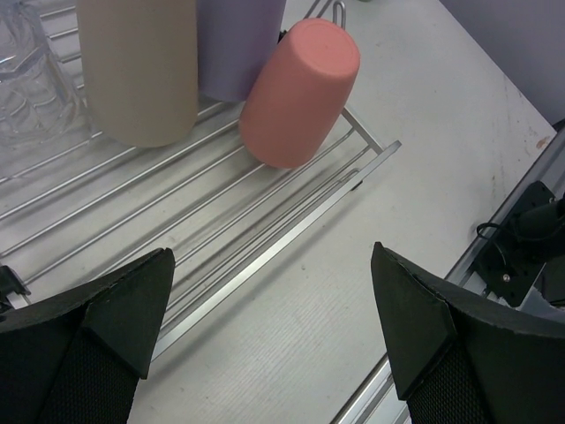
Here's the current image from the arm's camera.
| camera proximity the spot at pixel 3,227 vs the spot at pixel 539,293 | The spot at pixel 3,227 |
| camera proximity the spot at pixel 223,55 vs the spot at pixel 333,83 | The spot at pixel 333,83 |
| camera proximity the spot at pixel 103,203 vs the spot at pixel 454,34 | The spot at pixel 103,203 |
| estimated depth of the spot at pixel 194,108 | 279 mm |
